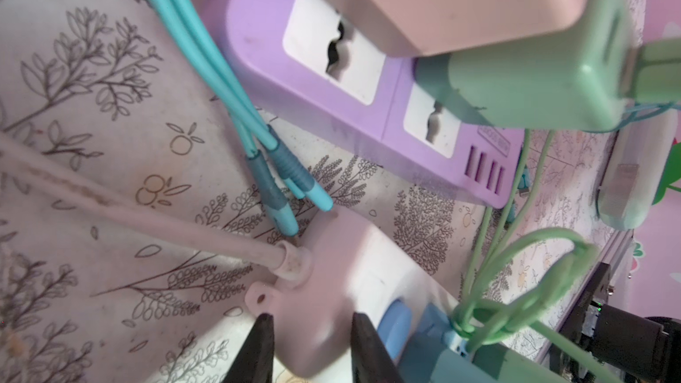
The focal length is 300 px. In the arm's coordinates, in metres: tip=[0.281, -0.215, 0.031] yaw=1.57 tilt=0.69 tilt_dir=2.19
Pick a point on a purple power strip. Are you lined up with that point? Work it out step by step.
Purple power strip: pixel (315, 66)
Going straight down, the gripper lands at: (310, 332)
Error right in the image ≈ -0.004 m
Error up in the image ≈ 0.075 m
Image right, in the arm's axes = (cos(yaw), sin(yaw)) = (cos(1.57), sin(1.57)) = (0.001, 1.000)
Image up, in the arm's axes = (-sin(yaw), cos(yaw)) = (-1.000, 0.001)
Move = error right · image right + error up · image up = -0.004 · (0.001, 1.000) + 0.075 · (-1.000, 0.001) = (-0.075, -0.004) m
Target = tip + move = (0.281, -0.215) + (-0.075, -0.004) = (0.206, -0.219) m
Distance to move = √((-0.075)² + (-0.004)²) = 0.075 m
Lined up (within 0.02 m)? 0.075 ≥ 0.02, so no
